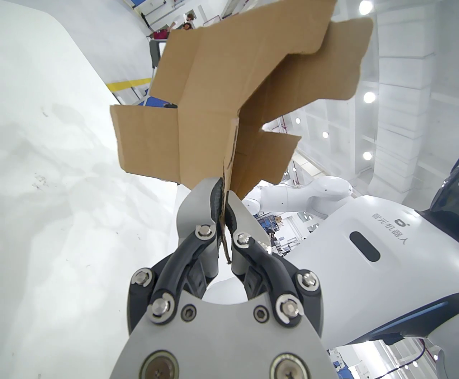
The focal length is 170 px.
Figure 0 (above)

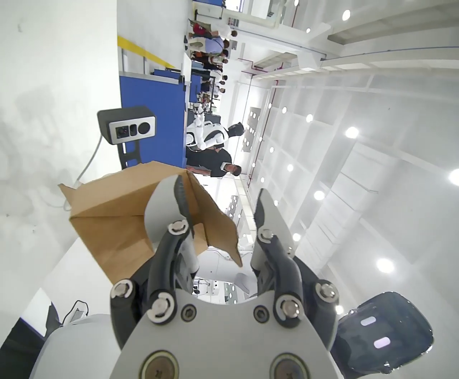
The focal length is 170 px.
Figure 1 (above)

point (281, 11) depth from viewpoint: 15.9 feet.
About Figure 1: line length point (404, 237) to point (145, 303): 17.3 feet.
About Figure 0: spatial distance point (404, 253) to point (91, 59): 9.0 feet.
